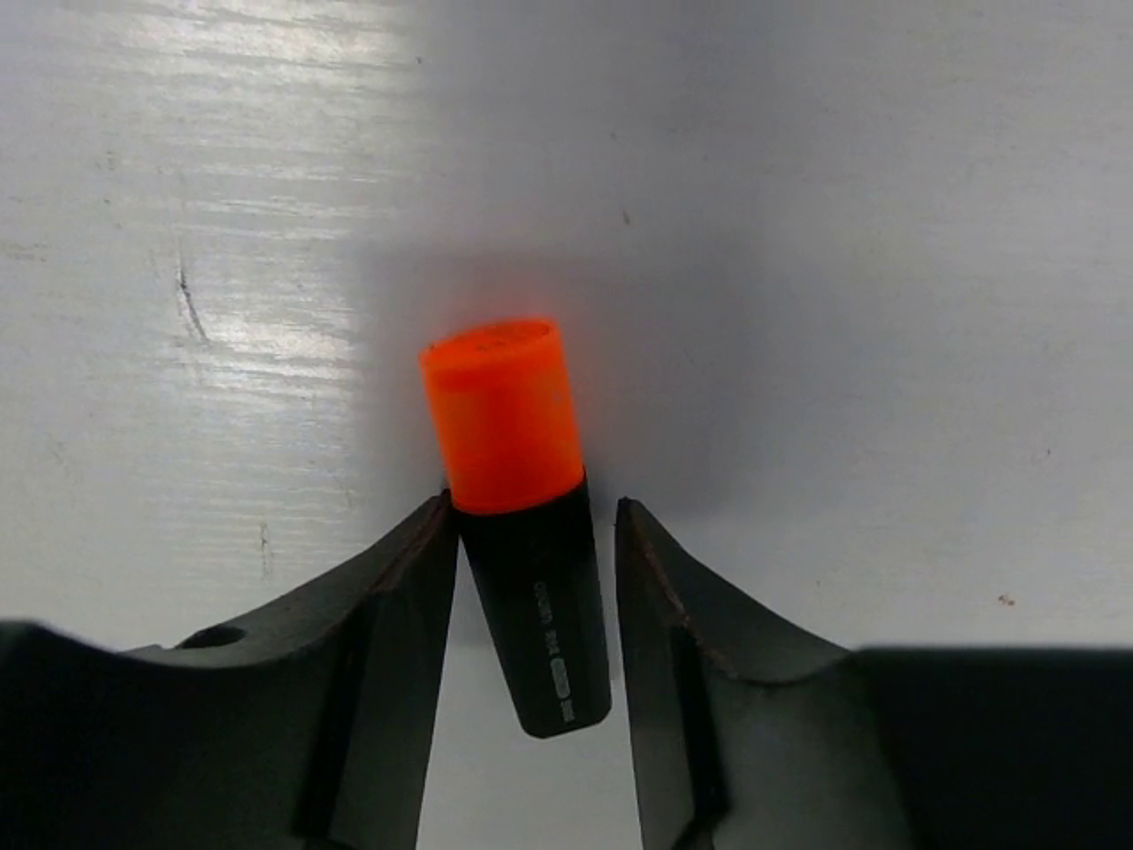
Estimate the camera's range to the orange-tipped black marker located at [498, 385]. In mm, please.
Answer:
121
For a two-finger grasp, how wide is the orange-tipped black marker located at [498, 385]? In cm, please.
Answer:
2.6
